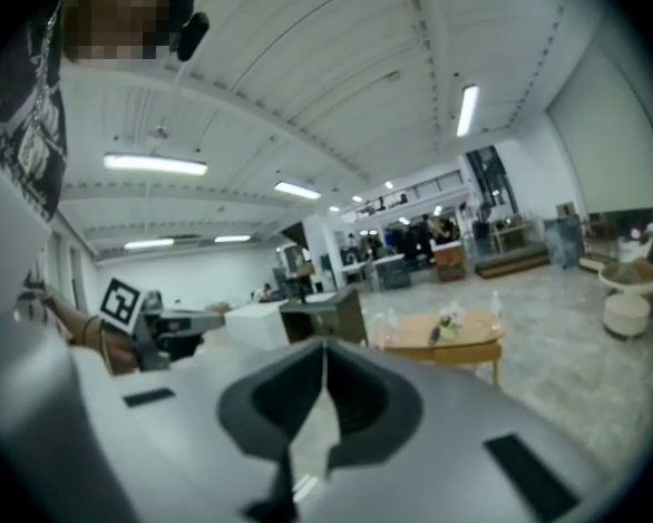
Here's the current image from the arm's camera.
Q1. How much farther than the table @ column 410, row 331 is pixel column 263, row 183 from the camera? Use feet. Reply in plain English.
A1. Depth difference is 6.3 ft.

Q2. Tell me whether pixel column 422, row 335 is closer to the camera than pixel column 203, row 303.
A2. yes

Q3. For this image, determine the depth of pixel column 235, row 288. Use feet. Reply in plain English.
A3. Estimated at 18.9 ft.

